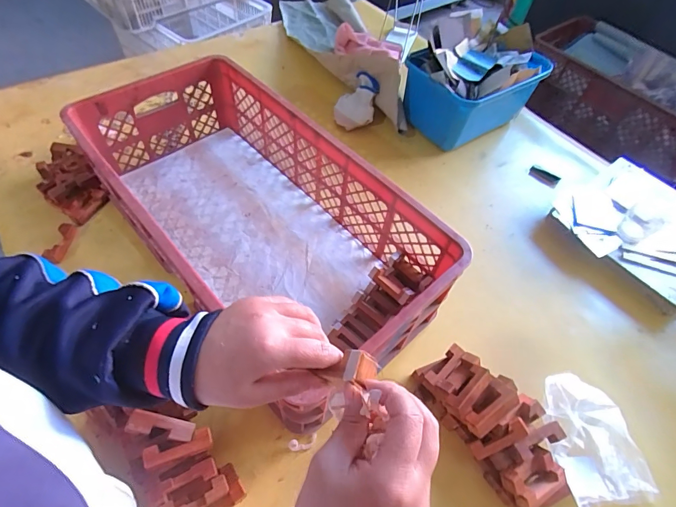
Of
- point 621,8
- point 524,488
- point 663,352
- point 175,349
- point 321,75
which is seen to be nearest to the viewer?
point 175,349

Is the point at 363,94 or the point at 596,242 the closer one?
the point at 596,242

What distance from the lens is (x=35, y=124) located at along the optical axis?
33.68 inches

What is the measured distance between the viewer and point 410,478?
204 millimetres

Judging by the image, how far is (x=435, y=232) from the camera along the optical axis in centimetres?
55.3

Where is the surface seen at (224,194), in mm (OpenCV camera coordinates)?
(-232, -120, 767)

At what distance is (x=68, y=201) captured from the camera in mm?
711

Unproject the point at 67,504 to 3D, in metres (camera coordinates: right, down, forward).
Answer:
(-0.142, 0.132, 0.197)

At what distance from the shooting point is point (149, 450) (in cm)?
45.1

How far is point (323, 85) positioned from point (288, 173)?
1.090ft

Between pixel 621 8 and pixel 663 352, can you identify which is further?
pixel 621 8

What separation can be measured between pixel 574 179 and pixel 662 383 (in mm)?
447

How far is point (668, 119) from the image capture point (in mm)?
1067

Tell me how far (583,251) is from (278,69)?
2.862ft

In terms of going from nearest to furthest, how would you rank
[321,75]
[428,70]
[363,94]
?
[428,70] < [363,94] < [321,75]

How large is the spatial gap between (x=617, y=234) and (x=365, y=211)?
1.654 feet

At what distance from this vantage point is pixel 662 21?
1252 millimetres

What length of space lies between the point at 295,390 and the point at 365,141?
0.742 metres

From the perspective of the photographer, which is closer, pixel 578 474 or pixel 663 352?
pixel 578 474

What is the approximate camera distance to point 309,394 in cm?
39.9

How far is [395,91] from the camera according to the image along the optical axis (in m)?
0.903

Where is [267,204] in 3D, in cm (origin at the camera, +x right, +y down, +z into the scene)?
(-14.2, -10.0, 76.2)

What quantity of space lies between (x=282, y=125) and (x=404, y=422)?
62.0 centimetres
